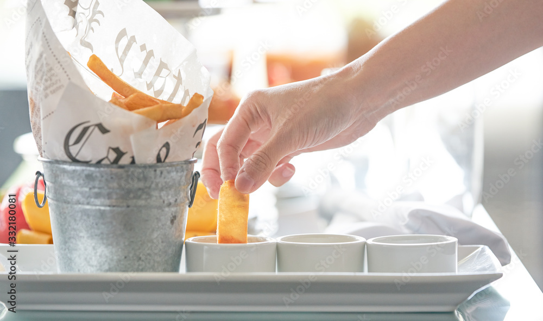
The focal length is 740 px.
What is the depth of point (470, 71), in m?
0.663
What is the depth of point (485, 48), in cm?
64.1
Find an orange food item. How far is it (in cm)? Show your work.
Pixel: (232, 215)
Edges: (231, 179), (232, 242)
Apparent size = sqrt((232 - 231)**2 + (242 - 179)**2) = 63 px
Real size ~ 4.9 cm
Distance = focal length * real size / apparent size = 740 * 4.9 / 63 = 57.6 cm
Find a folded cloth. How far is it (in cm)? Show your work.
Pixel: (423, 223)
Edges: (328, 204), (506, 240)
Apparent size = sqrt((506 - 328)**2 + (240 - 204)**2) = 182 px
Real size ~ 16.9 cm
Distance = focal length * real size / apparent size = 740 * 16.9 / 182 = 68.7 cm
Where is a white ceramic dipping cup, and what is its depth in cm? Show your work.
Pixel: (412, 254)
Edges: (368, 254), (457, 254)
Apparent size = 457 - 368 = 89 px
Real size ~ 6.7 cm
Distance = focal length * real size / apparent size = 740 * 6.7 / 89 = 55.7 cm
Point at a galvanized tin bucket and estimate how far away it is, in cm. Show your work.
Pixel: (119, 214)
Edges: (39, 204), (187, 211)
Apparent size = sqrt((187 - 39)**2 + (211 - 204)**2) = 148 px
Real size ~ 10.6 cm
Distance = focal length * real size / apparent size = 740 * 10.6 / 148 = 53.0 cm
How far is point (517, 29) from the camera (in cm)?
62.4
